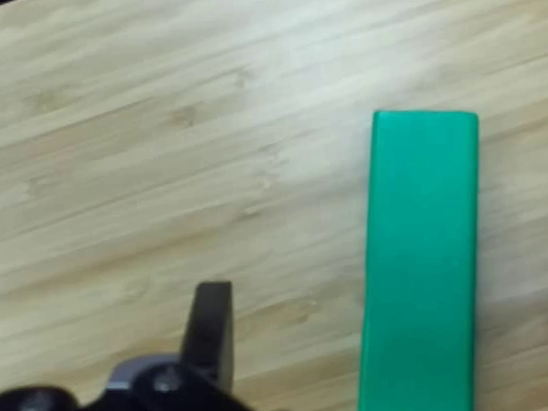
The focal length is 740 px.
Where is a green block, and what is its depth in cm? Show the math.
Position in the image: (423, 189)
Edge pixels: (366, 279), (475, 283)
Size in the image = √((475 − 366)² + (283 − 279)²) = 109 px
Real size ≈ 2.8 cm
Depth = focal length × real size / size in the image = 740 × 2.8 / 109 = 19.0 cm
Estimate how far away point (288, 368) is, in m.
0.211
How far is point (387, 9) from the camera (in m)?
0.228
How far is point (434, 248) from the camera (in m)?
0.195
